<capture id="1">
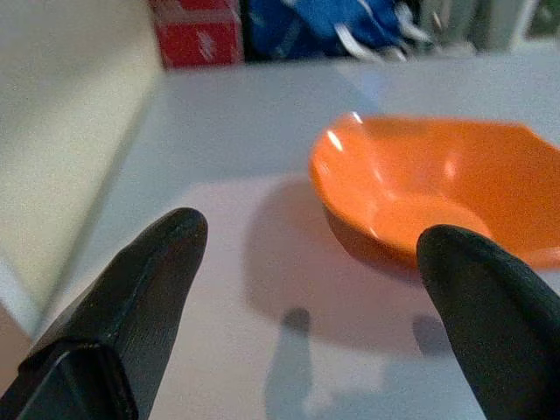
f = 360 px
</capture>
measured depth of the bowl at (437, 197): 305 mm
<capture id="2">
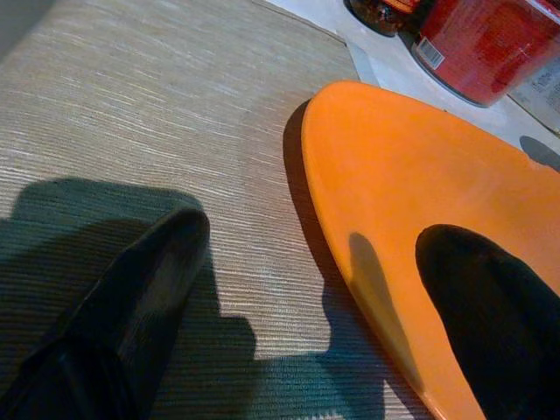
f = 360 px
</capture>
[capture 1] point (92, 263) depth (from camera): 265 mm
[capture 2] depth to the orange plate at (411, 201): 174 mm
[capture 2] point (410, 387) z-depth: 113 mm
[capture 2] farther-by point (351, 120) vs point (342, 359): 69 mm
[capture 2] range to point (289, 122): 173 mm
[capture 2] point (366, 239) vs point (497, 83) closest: Point (366, 239)
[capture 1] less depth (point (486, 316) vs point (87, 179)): Point (486, 316)
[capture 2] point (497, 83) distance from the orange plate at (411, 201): 225 mm
